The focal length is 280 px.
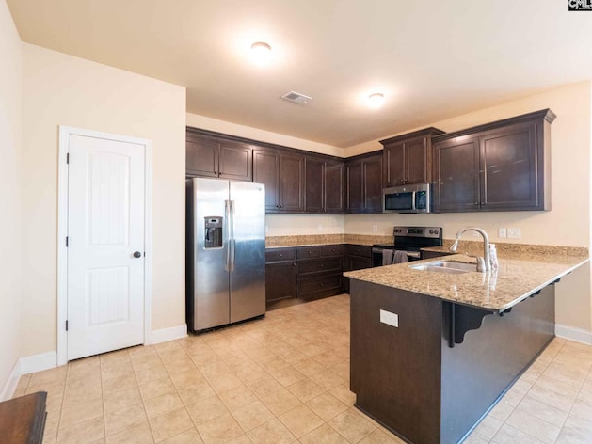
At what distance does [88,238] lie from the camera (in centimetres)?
265

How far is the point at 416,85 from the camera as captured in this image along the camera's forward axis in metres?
3.06

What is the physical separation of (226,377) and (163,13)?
9.24ft

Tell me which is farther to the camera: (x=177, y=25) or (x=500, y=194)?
(x=500, y=194)

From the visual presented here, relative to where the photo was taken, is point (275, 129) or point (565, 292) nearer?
point (565, 292)

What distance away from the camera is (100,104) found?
2696mm

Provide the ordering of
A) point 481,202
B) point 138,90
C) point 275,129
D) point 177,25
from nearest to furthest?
point 177,25
point 138,90
point 481,202
point 275,129

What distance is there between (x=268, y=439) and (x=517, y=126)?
3.81 m

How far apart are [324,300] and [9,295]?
369cm

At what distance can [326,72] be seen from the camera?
282 cm

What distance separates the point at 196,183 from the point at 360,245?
2.86 meters

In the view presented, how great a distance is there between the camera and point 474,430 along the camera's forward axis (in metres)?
1.75

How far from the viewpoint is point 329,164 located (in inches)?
200

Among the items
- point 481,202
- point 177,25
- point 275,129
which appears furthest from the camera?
point 275,129

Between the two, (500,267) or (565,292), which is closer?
(500,267)

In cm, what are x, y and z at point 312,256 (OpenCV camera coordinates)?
(26, 56, 460)

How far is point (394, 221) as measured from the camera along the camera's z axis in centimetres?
480

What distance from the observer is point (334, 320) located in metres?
3.69

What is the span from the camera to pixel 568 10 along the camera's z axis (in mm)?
1969

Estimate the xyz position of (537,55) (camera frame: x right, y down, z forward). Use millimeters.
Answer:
(2117, -1454, 2489)

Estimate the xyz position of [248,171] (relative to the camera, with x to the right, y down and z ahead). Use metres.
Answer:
(-0.69, -0.72, 4.08)

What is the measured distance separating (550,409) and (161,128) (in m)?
4.06

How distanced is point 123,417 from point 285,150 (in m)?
3.69
